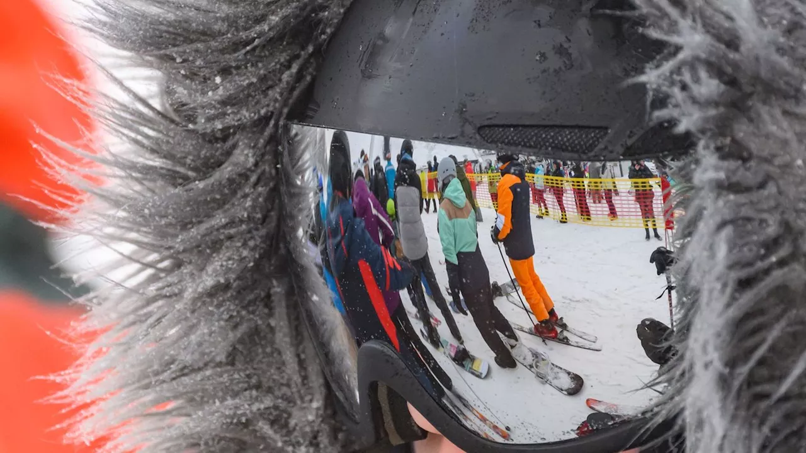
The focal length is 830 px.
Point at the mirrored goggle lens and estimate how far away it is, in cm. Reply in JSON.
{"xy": [500, 277], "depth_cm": 29.0}
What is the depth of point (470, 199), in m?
0.28
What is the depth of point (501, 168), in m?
0.28
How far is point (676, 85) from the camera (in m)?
0.24
